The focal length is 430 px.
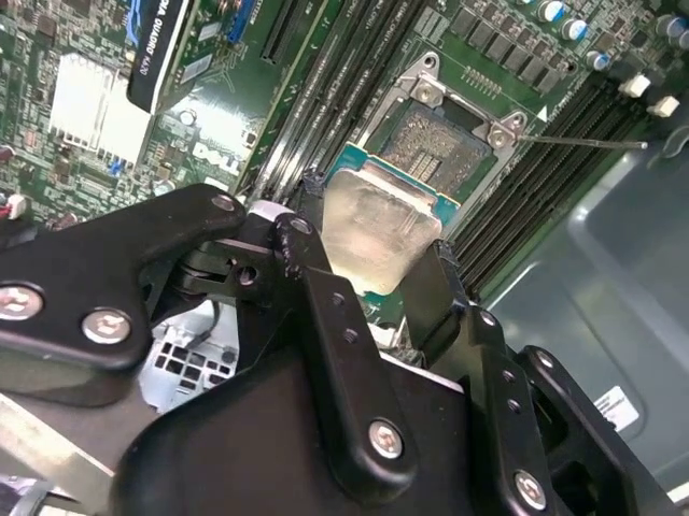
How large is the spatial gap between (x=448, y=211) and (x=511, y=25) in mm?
111

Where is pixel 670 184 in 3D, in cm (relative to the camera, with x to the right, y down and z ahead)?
(15.8, -3.5, 20.3)

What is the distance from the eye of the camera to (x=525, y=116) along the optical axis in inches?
8.53

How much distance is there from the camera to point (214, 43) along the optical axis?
172 millimetres

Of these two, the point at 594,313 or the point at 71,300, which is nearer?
the point at 71,300

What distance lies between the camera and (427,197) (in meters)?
0.142

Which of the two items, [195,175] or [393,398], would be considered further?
[195,175]

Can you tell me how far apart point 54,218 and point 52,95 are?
0.248ft

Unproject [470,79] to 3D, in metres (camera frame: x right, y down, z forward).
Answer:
(0.063, -0.087, 0.208)

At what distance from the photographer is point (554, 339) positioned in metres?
0.222

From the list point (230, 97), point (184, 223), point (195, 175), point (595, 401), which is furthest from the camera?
point (195, 175)

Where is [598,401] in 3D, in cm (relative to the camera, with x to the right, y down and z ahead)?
(11.2, 6.4, 18.6)

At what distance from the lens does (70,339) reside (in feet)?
0.184

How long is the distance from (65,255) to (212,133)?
6.74 inches

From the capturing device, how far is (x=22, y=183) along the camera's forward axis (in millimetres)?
239

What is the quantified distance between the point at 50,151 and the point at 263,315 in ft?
0.652

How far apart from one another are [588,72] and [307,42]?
13.9 centimetres

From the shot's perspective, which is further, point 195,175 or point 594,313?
point 195,175

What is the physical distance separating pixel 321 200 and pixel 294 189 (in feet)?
0.360

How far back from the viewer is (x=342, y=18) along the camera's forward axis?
7.57 inches

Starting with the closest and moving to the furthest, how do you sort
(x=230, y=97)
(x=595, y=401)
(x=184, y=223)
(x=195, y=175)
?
(x=184, y=223) < (x=595, y=401) < (x=230, y=97) < (x=195, y=175)

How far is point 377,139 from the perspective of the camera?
223mm

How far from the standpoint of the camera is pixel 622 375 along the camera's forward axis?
182mm
